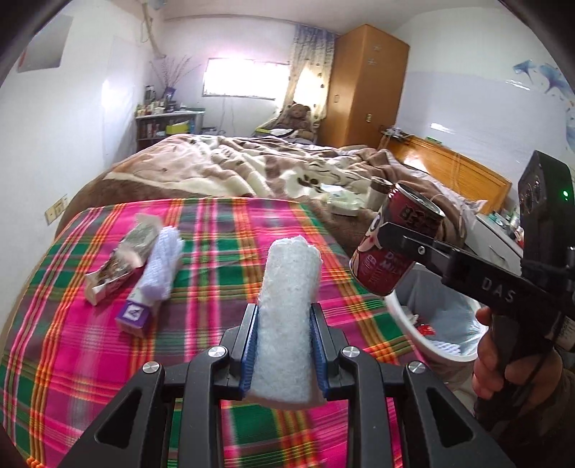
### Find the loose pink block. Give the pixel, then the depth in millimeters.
I can't tell, because I don't see any loose pink block.

### Locate a plaid cloth and estimate the distance from the camera (millimeters).
x=216, y=252, 327 millimetres

### At which pixel can you see the purple box, and how far away, in millimeters?
x=135, y=313, 188 millimetres

